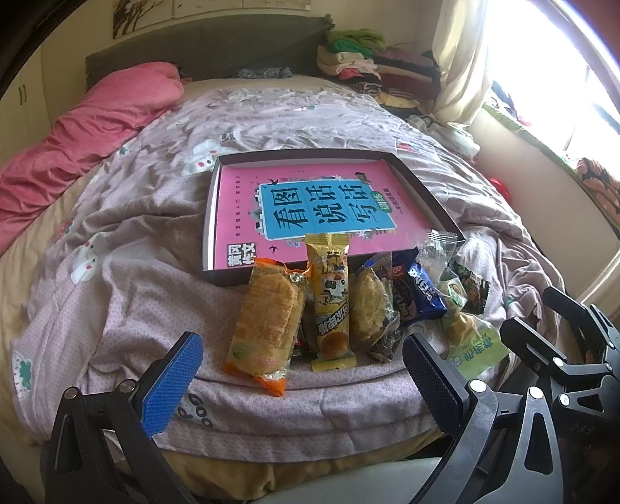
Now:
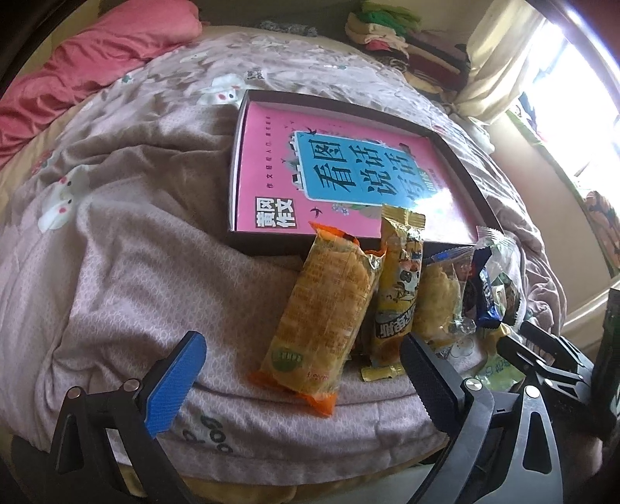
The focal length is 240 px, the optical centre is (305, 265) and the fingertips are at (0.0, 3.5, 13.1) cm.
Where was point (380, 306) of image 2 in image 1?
[315, 310]
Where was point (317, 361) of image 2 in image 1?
[261, 350]
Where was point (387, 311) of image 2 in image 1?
[320, 314]
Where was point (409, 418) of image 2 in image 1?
[354, 401]
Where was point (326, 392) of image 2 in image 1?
[273, 375]
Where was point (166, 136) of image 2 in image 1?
[159, 207]
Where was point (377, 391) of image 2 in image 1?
[321, 378]
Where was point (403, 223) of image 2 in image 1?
[326, 244]
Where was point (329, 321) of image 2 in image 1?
[266, 321]
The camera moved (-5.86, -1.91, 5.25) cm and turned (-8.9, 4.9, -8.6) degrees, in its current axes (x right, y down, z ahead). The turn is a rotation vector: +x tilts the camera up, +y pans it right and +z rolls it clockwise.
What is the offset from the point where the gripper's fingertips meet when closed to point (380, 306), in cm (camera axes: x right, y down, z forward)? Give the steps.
In image 1: (315, 310)
Lens distortion: small
With the camera's turn undone = (315, 310) rotated by (8.9, -4.9, 8.6) degrees = (291, 272)
Parallax in x = 291 - 380 = -89 px
Pixels from centre = 291 - 305 = -14 px
Depth = (focal length · move right - pixels from centre · move ahead) / parallax = (240 · (-5.86) - (-14) · 5.25) / (-89) = (-1406.4 - (-73.5)) / (-89) = -1332.9 / (-89) = 15.0 cm
Right of the camera ≈ 5.0 cm
Down from the camera ≈ 2.7 cm
Offset = (right, down, depth) - fingertips = (5.0, 2.7, 15.0) - (0.0, 3.5, 13.1) = (5.0, -0.8, 1.9) cm
Between the fingers? no
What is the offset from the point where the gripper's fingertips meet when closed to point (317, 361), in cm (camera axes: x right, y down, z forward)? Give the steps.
In image 1: (261, 350)
Lens distortion: small
With the camera's turn undone = (261, 350) rotated by (8.9, -4.9, 8.6) degrees = (232, 303)
Parallax in x = 232 - 317 = -85 px
Pixels from centre = 232 - 305 = -73 px
Depth = (focal length · move right - pixels from centre · move ahead) / parallax = (240 · (-5.86) - (-73) · 5.25) / (-85) = (-1406.4 - (-383.25)) / (-85) = -1023.15 / (-85) = 12.0 cm
Right of the camera ≈ 0.7 cm
Down from the camera ≈ 5.2 cm
Offset = (right, down, depth) - fingertips = (0.7, 5.2, 12.0) - (0.0, 3.5, 13.1) = (0.7, 1.7, -1.1) cm
Between the fingers? maybe
